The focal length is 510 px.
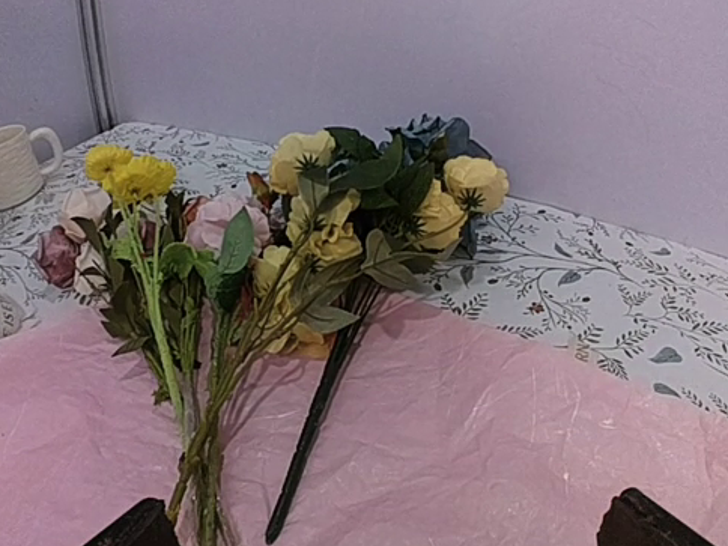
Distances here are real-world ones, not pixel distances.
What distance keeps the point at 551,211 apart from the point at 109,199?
0.455 m

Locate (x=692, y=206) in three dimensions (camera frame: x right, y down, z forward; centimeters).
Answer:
(34.7, -7.0, 46.2)

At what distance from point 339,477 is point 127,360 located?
18.4cm

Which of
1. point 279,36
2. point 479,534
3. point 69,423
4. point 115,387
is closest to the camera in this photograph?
point 479,534

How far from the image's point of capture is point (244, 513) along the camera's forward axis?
25.8cm

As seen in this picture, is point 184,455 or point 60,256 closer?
point 184,455

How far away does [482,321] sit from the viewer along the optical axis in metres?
0.394

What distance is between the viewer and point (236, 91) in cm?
65.8

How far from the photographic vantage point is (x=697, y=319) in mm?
388

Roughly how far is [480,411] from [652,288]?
0.239 metres

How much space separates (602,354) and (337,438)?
0.211 metres

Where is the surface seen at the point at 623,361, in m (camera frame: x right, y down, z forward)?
(0.197, 0.068, 0.352)

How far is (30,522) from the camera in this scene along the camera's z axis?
0.233 m

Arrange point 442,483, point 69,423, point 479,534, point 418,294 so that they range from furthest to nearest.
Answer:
point 418,294
point 69,423
point 442,483
point 479,534

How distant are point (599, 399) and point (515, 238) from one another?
244 millimetres

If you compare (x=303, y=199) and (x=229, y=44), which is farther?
(x=229, y=44)

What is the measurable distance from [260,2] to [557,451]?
0.584 meters

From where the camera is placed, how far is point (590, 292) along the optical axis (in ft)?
1.386

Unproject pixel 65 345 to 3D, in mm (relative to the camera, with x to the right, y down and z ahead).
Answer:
(-235, 57, 354)

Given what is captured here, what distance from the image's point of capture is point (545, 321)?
39.2 centimetres

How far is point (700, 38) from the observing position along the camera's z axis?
0.373m

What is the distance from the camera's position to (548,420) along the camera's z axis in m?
0.276

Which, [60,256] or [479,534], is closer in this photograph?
[479,534]
